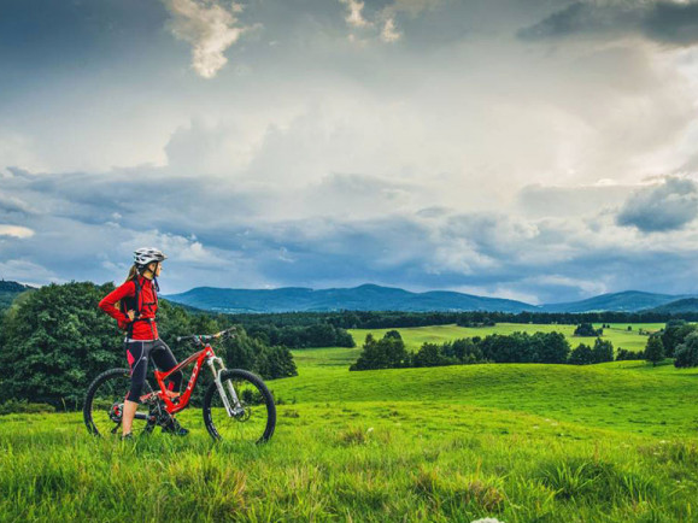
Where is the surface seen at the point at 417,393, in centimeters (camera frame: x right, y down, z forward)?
(944, 1789, 6180)

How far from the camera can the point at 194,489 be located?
4.04 m

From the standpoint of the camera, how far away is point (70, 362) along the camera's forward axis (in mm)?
39243

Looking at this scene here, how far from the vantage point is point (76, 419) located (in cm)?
1792

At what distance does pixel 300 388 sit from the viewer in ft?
223

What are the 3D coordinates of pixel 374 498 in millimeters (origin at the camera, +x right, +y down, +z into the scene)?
(238, 2128, 4129)

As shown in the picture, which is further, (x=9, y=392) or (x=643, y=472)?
(x=9, y=392)

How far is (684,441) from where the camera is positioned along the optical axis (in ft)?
22.1

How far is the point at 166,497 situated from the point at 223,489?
0.45 metres

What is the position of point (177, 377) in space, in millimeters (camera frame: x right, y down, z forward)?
(-3257, 2244, 9133)

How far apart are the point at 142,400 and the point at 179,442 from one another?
2556 mm

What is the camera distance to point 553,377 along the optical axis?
6555 centimetres

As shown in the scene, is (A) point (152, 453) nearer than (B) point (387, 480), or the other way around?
(B) point (387, 480)

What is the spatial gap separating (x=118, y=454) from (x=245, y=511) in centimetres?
260

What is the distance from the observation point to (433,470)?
14.6ft

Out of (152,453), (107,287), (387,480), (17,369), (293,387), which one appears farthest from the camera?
(293,387)

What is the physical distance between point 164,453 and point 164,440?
2.40 ft

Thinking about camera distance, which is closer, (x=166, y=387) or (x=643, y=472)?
(x=643, y=472)

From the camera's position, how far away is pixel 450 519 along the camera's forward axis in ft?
11.5

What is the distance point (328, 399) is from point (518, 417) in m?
31.0

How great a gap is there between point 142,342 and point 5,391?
4059cm

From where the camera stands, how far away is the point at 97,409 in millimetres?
10161

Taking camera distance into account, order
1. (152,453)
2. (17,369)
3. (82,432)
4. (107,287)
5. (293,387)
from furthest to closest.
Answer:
(293,387), (107,287), (17,369), (82,432), (152,453)
